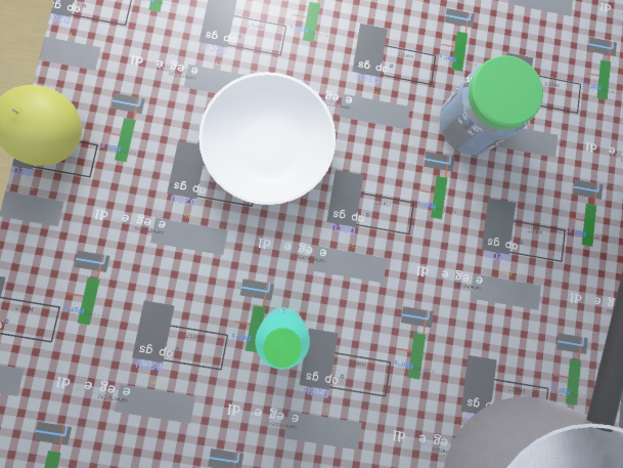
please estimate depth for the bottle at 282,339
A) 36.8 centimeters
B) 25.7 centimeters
A)
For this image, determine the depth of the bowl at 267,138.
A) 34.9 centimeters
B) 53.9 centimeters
B)
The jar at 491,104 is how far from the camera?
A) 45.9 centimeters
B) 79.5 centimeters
A)
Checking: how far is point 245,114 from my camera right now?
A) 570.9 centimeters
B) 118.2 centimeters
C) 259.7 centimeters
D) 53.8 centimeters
D)
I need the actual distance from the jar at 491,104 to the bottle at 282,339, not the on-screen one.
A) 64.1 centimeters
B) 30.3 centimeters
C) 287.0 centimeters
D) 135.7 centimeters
B)
